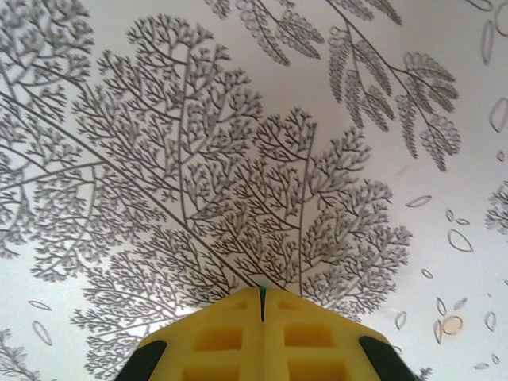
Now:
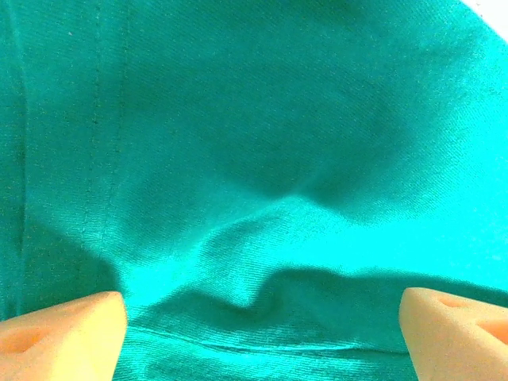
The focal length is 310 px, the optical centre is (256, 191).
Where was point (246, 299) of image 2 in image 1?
out of view
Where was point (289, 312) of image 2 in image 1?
out of view
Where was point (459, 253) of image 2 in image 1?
out of view
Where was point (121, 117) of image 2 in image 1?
out of view
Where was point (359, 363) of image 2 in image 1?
out of view
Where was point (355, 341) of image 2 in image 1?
out of view
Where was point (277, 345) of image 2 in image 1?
out of view
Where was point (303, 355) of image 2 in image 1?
out of view
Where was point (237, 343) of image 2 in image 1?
out of view
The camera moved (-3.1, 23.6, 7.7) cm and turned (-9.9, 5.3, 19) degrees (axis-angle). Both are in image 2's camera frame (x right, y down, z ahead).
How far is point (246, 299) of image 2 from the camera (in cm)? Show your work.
In image 1: out of view, so can't triangulate
Depth by eye ≈ 10.4 cm
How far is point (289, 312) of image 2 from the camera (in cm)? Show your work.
In image 1: out of view, so can't triangulate
Depth by eye ≈ 10.6 cm
